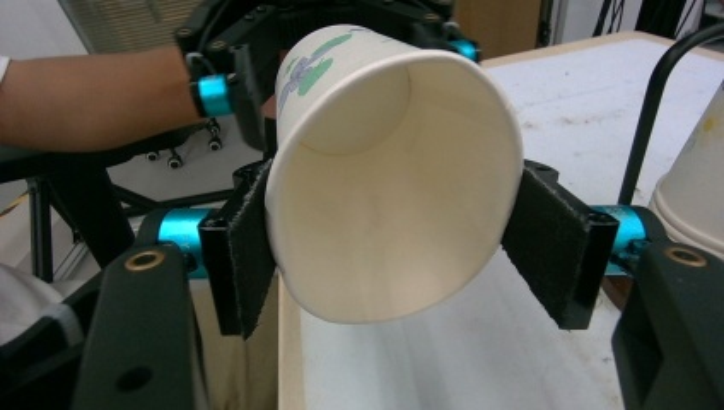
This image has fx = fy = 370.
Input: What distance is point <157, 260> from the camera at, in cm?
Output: 7 cm
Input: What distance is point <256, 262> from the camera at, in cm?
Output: 8 cm
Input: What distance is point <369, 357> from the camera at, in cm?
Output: 20 cm
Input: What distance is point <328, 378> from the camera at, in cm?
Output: 20 cm
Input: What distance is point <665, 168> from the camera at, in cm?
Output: 29 cm
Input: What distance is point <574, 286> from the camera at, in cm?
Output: 8 cm
